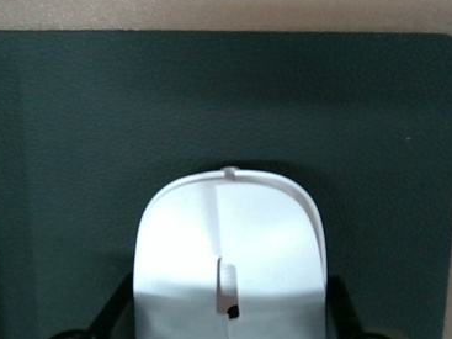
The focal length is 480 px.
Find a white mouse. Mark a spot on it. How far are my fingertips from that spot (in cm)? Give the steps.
Where the fingertips would meet: at (233, 315), depth ≈ 16.4 cm
White mouse: at (230, 274), depth ≈ 14.3 cm
Ahead = object depth - fingertip depth = 14.3 - 16.4 = -2.1 cm
Right of the fingertips ≈ 0.0 cm
Down from the fingertips ≈ -2.0 cm
Distance = sqrt(ahead^2 + right^2 + down^2) = sqrt((-2.1)^2 + 0.0^2 + (-2.0)^2) = 2.9 cm
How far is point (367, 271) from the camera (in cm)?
16.0
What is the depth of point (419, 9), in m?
0.14
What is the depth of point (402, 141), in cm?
15.1
